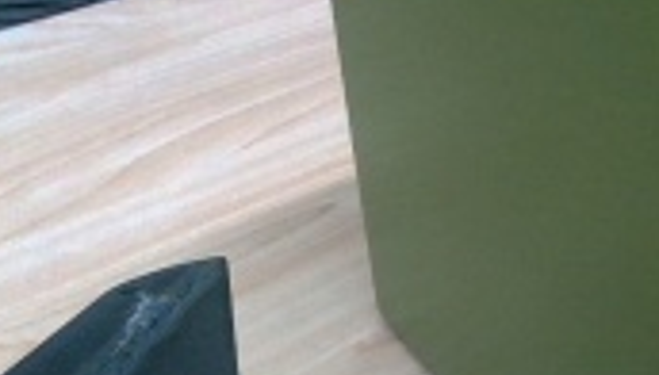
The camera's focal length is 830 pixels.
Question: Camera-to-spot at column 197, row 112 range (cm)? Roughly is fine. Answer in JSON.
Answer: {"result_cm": 32}

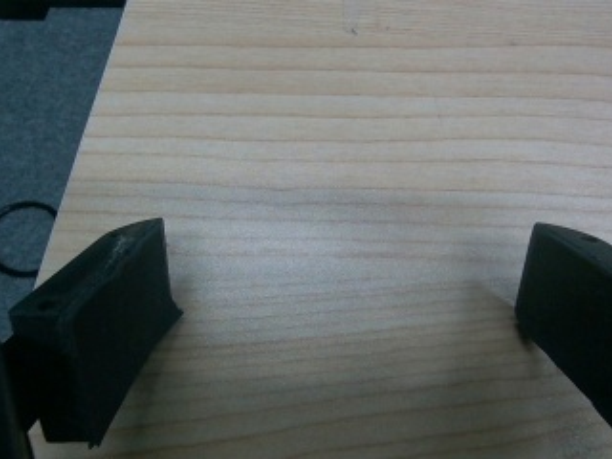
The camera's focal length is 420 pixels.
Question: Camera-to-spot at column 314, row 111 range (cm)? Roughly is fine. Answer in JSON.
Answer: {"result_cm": 12}

